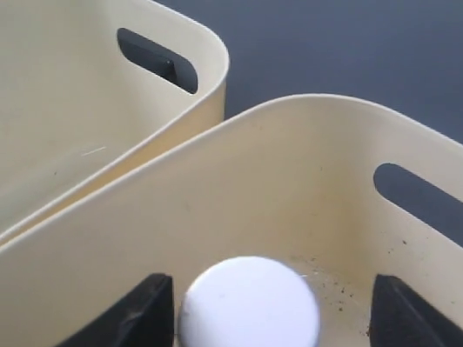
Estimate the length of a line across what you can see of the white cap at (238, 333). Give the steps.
True size ≈ 3.8 cm
Endpoints: (178, 333), (318, 333)
Size in pixels = 318 − 178 = 140 px
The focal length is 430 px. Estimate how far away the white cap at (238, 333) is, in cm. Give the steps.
Distance from the camera = focal length × true size / size in pixels = 430 × 3.8 / 140 = 11.7 cm
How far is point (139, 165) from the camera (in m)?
0.190
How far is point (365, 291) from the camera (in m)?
0.293
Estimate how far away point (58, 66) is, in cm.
32.8
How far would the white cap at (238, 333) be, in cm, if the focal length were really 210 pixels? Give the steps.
Distance from the camera = focal length × true size / size in pixels = 210 × 3.8 / 140 = 5.7 cm
